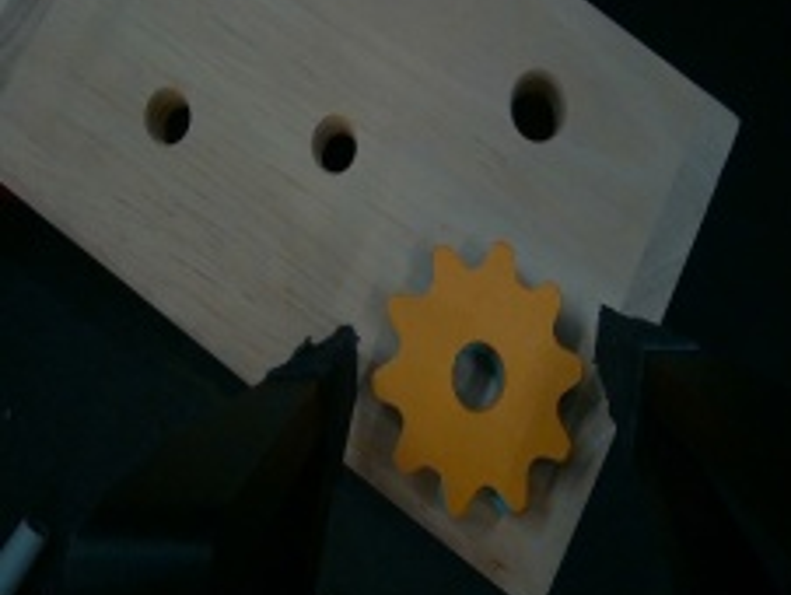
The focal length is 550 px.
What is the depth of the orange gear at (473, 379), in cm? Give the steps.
Actual span ≈ 5.2 cm
Endpoints: (375, 386), (581, 373)
Apparent span = sqrt((581 - 375)^2 + (386 - 373)^2) = 206 px
Distance from the camera = focal length * actual span / apparent span = 550 * 5.2 / 206 = 13.9 cm
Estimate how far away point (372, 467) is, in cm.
14.9
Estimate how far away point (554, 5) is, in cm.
15.9
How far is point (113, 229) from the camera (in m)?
0.152
